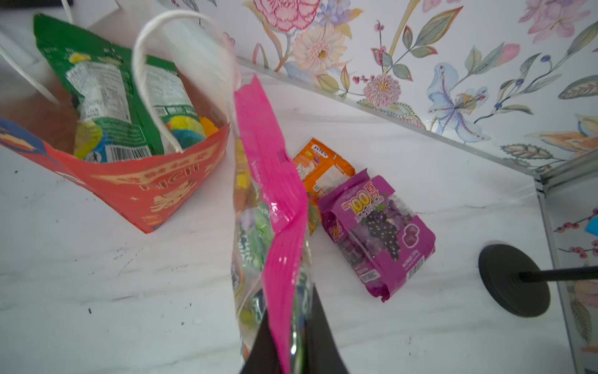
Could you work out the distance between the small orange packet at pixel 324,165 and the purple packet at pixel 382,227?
Around 15.7 centimetres

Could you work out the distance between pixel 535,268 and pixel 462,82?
Around 37.8 centimetres

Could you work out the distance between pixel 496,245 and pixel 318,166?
Around 38.4 centimetres

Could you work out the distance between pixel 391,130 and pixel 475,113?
Around 20.3 centimetres

